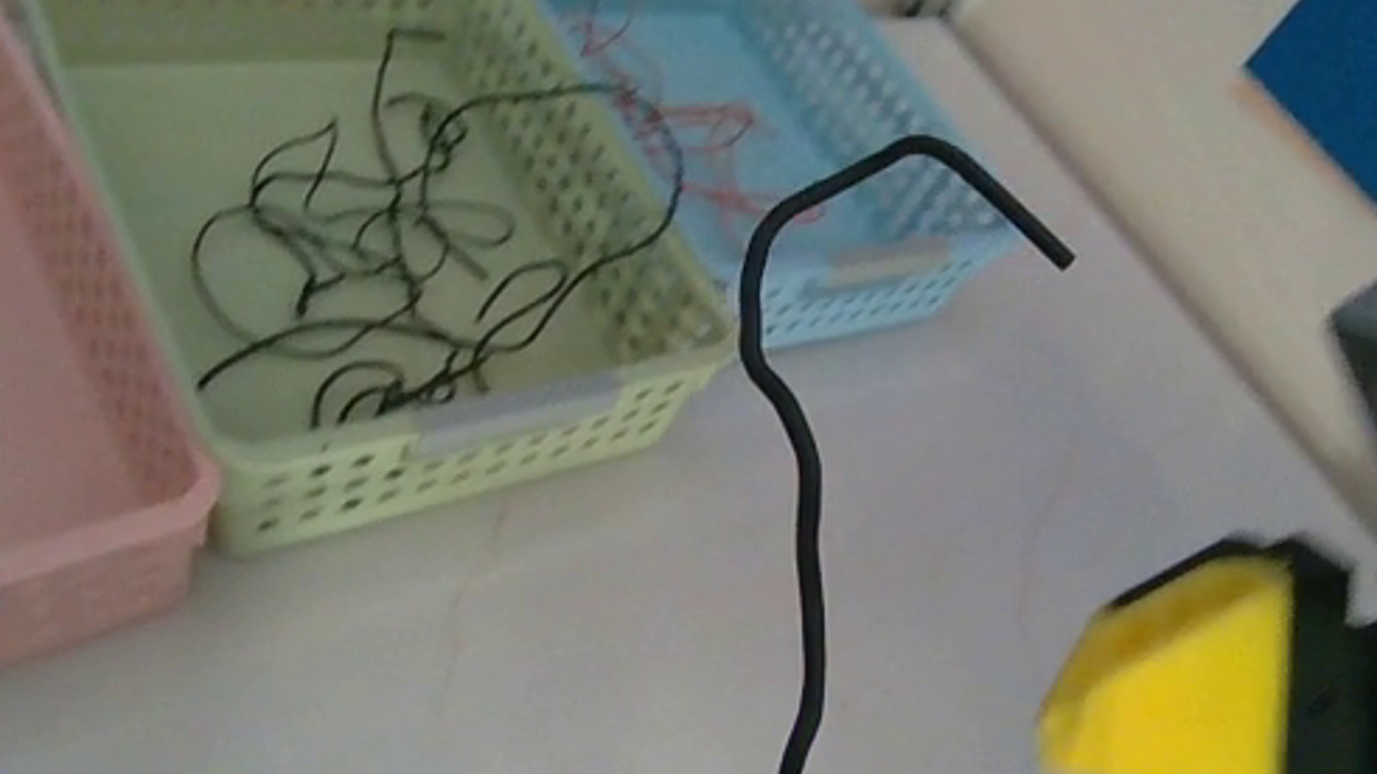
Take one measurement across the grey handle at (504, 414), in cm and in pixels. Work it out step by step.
True span ≈ 7.7 cm
Edges: (418, 437), (619, 386)
Span in pixels = √((619 − 418)² + (437 − 386)²) = 207 px
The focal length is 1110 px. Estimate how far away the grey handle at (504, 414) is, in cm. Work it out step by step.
Depth = focal length × true span ÷ span in pixels = 1110 × 7.7 ÷ 207 = 41.3 cm
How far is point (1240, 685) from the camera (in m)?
0.23
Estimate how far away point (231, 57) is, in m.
0.54
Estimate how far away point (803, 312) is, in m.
0.55
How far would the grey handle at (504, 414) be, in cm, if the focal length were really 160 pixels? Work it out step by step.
Depth = focal length × true span ÷ span in pixels = 160 × 7.7 ÷ 207 = 6.0 cm
